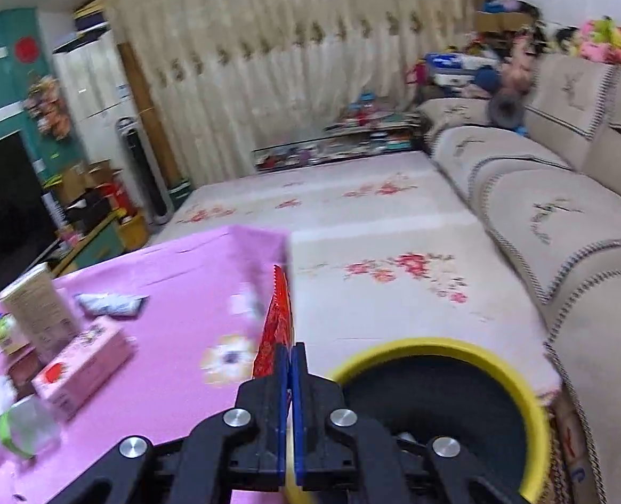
The point at <453, 203> lies at roughly 5 feet from the camera.
From the lens, the point at <179, 105> is about 8 feet away.
The distance between the lens and the point at <427, 67> is 6 feet.
The point at <209, 198> lies at roughly 7 feet from the camera.
Measured in 3D, the distance from the point at <209, 198> to the point at <323, 480> is 8 feet.
Looking at the point at <61, 380> and the point at <167, 463>, what sits nearer the lens is the point at <167, 463>.
